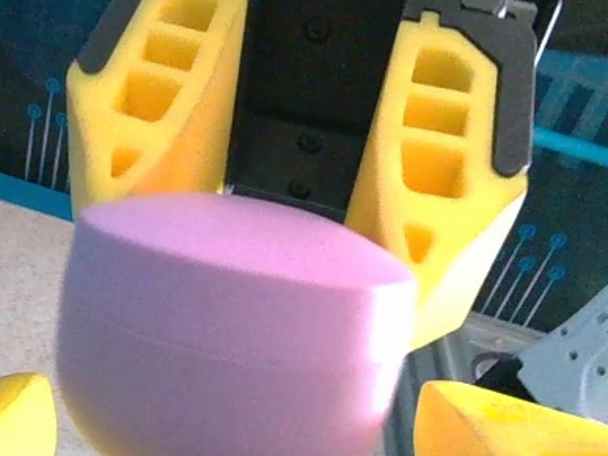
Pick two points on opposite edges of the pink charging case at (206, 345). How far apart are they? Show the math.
Actual span ≈ 3.4 cm
Edge pixels: (61, 324), (398, 373)
Span in the image = sqrt((398 - 61)^2 + (373 - 324)^2) = 341 px
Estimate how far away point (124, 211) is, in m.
0.068
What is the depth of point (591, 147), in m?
0.641
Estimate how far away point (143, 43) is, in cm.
11.4
